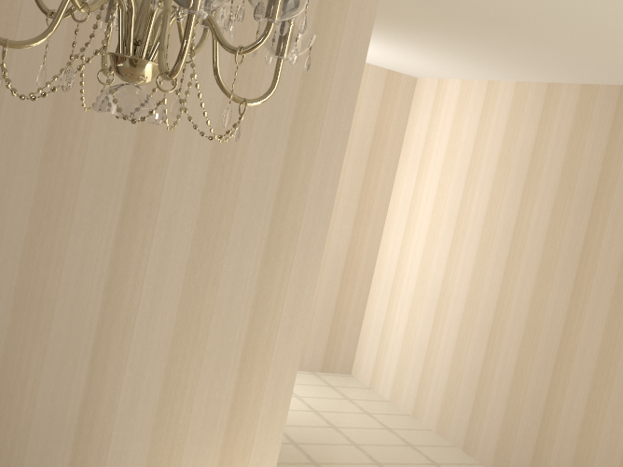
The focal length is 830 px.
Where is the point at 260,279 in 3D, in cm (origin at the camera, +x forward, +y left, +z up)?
(354, 21, -19)

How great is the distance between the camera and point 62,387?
3.26 meters

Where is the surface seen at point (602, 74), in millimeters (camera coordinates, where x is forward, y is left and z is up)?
(4490, -1620, 887)

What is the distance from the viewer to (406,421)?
5.89 m

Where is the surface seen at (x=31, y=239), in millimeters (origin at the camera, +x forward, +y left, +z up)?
(3105, 1025, -19)

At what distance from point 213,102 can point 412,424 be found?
11.0 feet

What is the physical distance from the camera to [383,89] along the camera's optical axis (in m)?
6.52

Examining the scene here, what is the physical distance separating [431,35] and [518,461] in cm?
261

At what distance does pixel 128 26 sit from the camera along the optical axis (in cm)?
124

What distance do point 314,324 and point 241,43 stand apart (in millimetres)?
3652

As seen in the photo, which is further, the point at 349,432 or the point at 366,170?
the point at 366,170

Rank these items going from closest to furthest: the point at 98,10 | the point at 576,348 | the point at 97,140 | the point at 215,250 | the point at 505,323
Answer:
1. the point at 98,10
2. the point at 97,140
3. the point at 215,250
4. the point at 576,348
5. the point at 505,323

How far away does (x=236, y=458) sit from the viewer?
3.65 meters

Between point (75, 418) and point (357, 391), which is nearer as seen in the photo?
point (75, 418)

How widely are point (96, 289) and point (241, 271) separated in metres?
0.59

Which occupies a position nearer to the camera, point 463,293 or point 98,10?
point 98,10

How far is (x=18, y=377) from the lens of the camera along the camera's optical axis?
318 cm

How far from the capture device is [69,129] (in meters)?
3.09

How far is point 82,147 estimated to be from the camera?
3.12 meters

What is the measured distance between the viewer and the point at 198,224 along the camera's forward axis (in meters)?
3.37

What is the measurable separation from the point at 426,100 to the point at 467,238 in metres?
1.31

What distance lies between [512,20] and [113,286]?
207 centimetres

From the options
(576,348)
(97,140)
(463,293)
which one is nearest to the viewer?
(97,140)
